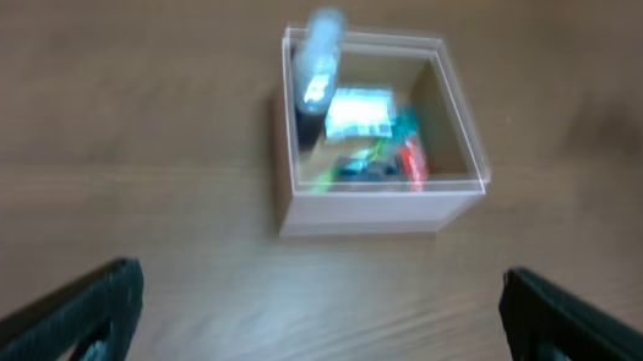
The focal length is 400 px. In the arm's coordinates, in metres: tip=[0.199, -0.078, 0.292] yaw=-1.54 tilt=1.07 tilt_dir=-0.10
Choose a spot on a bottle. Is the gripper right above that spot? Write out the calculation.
Bottle: pixel (316, 59)
Going straight down, the gripper lands: below the image
Offset right in the image ≈ 0.034 m
Offset up in the image ≈ 0.244 m
Image right, in the arm's axes = (cos(yaw), sin(yaw)) = (cos(-1.54), sin(-1.54)) = (0.031, -1.000)
Image up, in the arm's axes = (-sin(yaw), cos(yaw)) = (1.000, 0.031)
Move = offset right × image right + offset up × image up = 0.034 × (0.031, -1.000) + 0.244 × (1.000, 0.031) = (0.245, -0.026) m
New position = tip + move = (0.199, -0.078) + (0.245, -0.026) = (0.444, -0.104) m
Length of the move = √(0.245² + (-0.026)²) = 0.246 m
Lined up (within 0.02 m)? 0.246 ≥ 0.02, so no
